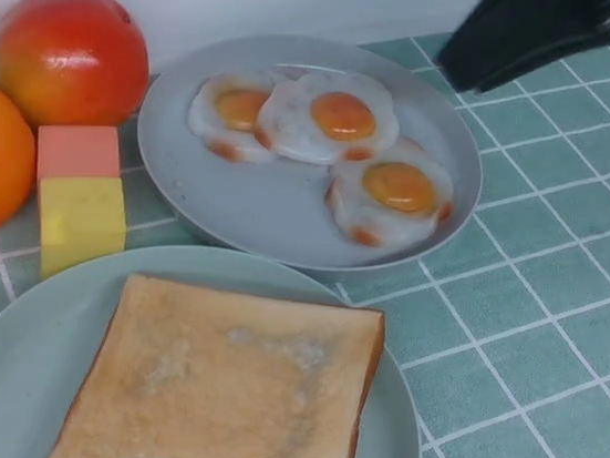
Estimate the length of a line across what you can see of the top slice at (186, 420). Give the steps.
Actual span ≈ 10.6 cm
Endpoints: (72, 404), (356, 445)
Span in pixels = √((356 - 72)² + (445 - 404)²) = 287 px
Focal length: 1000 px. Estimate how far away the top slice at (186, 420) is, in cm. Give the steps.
Depth = focal length × actual span / span in pixels = 1000 × 10.6 / 287 = 36.9 cm
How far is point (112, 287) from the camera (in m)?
0.438
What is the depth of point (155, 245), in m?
0.476
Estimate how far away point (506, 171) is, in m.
0.568
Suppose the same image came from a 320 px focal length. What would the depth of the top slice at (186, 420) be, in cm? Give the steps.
Depth = focal length × actual span / span in pixels = 320 × 10.6 / 287 = 11.8 cm
